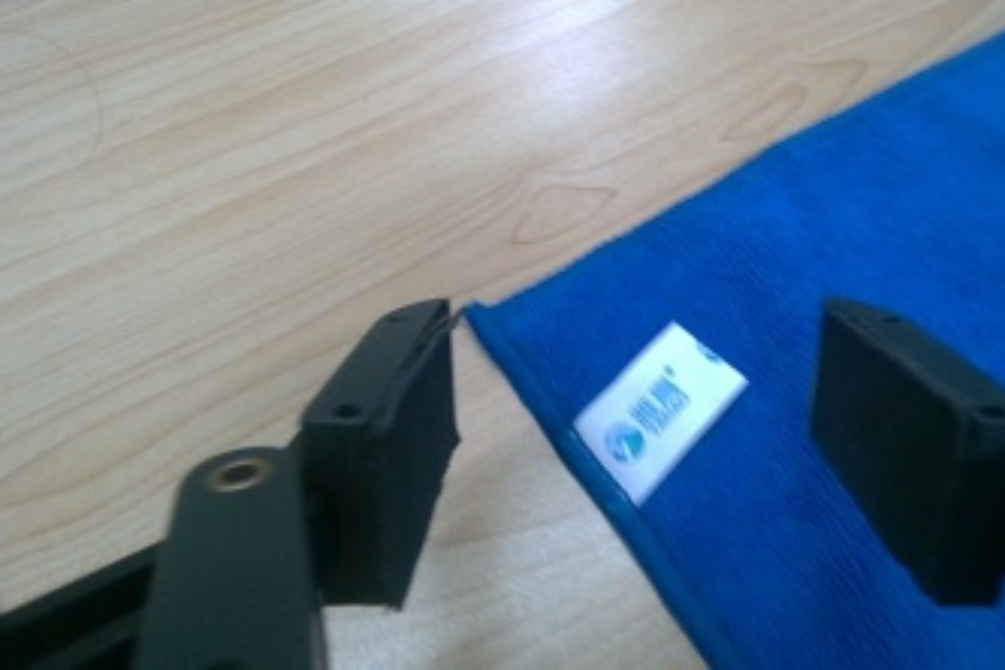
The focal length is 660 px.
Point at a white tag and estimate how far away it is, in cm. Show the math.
Location: (641, 424)
Opposite edges: (623, 374), (693, 444)
Apparent size = √((693 − 623)² + (444 − 374)²) = 99 px
Physical size ≈ 2.1 cm
Depth = focal length × physical size / apparent size = 660 × 2.1 / 99 = 14.0 cm
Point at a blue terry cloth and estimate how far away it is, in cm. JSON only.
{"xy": [985, 206], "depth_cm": 17.2}
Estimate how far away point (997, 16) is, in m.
0.222
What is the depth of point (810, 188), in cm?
17.5
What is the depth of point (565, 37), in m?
0.209
